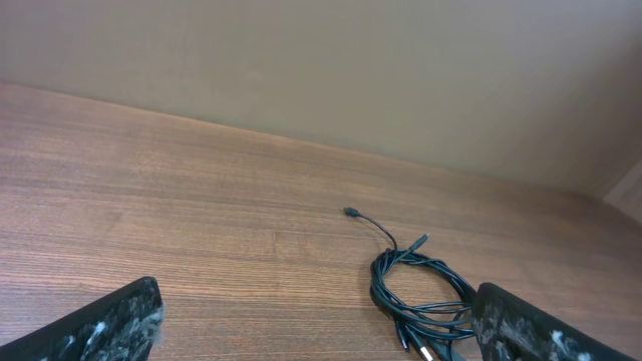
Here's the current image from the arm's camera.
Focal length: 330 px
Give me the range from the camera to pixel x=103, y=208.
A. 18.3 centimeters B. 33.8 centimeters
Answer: B
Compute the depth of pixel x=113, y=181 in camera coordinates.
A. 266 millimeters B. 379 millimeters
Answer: B
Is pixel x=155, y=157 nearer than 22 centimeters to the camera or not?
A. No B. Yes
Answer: A
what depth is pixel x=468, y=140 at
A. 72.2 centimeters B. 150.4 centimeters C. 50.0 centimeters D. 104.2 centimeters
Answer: A
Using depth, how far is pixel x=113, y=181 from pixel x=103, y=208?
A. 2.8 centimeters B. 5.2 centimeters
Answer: B
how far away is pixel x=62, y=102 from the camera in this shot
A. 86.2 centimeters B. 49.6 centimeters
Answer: B
